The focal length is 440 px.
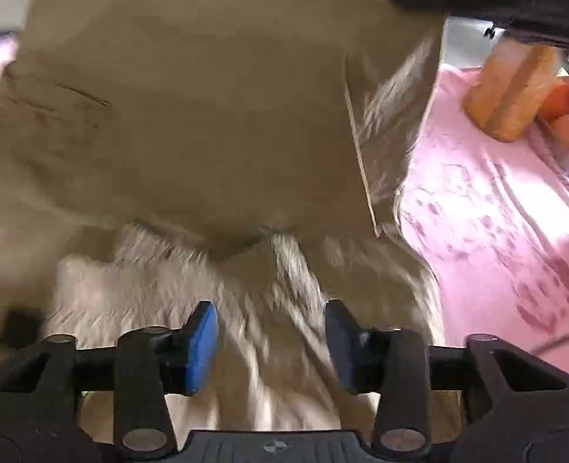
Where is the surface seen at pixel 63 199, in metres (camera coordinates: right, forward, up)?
(-0.133, 0.243, 0.018)

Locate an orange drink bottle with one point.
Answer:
[515,91]

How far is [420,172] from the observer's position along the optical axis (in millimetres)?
392

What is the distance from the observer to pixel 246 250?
10.17 inches

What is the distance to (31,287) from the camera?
215mm

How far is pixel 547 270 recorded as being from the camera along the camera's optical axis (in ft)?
1.17

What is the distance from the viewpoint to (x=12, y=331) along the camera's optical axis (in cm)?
19.9

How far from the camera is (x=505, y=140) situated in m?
0.47

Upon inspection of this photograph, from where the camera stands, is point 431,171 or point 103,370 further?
point 431,171

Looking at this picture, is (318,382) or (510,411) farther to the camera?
(318,382)

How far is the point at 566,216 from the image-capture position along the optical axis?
1.359 ft

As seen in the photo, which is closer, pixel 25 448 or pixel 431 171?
pixel 25 448

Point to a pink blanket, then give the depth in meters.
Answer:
(479,204), 0.387 meters

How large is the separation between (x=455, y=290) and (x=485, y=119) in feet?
0.82

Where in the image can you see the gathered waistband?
(249, 281)

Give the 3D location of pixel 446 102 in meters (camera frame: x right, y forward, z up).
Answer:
(0.195, 0.491, 0.152)

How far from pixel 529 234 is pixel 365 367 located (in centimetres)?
35.3

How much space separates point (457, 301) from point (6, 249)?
0.995 feet

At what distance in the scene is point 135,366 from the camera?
8.5cm

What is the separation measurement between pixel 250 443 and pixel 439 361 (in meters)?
0.05
